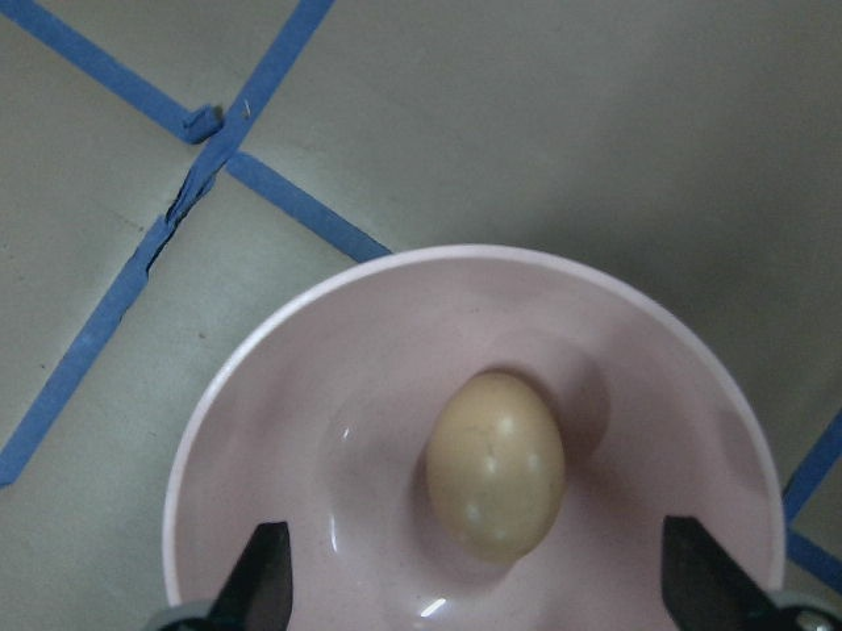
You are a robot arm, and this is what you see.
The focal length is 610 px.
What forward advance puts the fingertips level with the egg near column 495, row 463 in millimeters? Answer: About 17 mm.
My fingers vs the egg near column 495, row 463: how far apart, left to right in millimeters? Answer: Right 8 mm.
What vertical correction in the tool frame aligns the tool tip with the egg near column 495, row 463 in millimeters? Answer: Up 14 mm.
